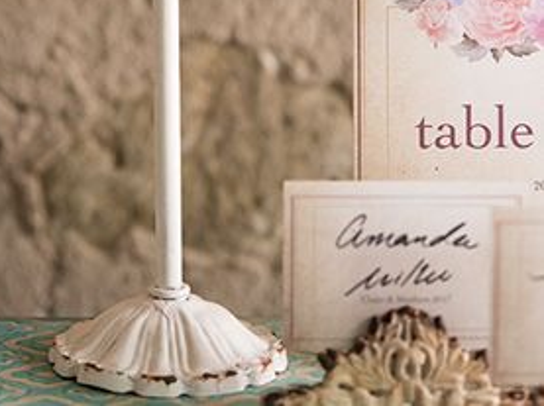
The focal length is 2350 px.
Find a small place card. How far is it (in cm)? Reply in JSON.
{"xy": [389, 255], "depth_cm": 75.8}
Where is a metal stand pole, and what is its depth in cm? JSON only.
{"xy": [165, 65], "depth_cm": 79.5}
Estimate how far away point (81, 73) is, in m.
0.900
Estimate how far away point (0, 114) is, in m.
0.902
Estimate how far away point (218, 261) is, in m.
0.904
